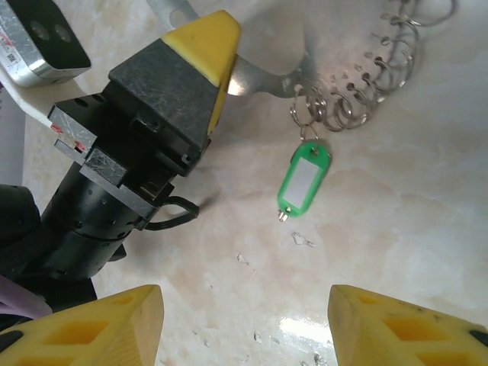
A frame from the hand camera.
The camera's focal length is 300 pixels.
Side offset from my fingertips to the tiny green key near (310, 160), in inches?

I'd say 1.6 inches right.

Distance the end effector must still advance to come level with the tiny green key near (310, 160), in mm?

Something like 104 millimetres.

